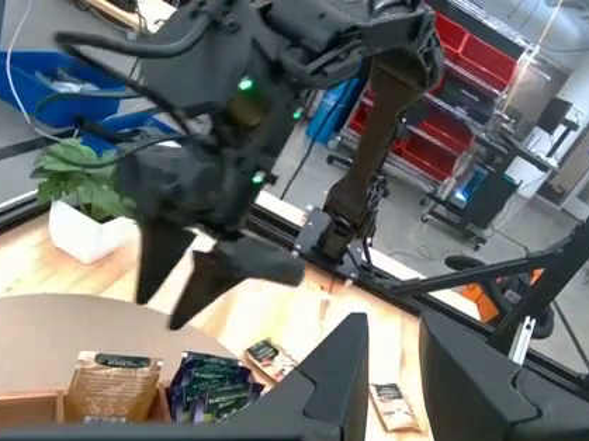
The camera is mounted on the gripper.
1. L/R offset to the brown sachet at pixel (111, 393) from the tips? Reply in plain English.
Looks like 21.1 centimeters to the left.
2. Which way, up or down in its own camera frame, should the end effector shift to point directly at the brown sachet at pixel (111, 393)? Reply in plain English.
Direction: down.
3. I'd like the distance from the camera to the brown sachet at pixel (111, 393). Reply in plain English.
Roughly 37.3 centimeters from the viewpoint.
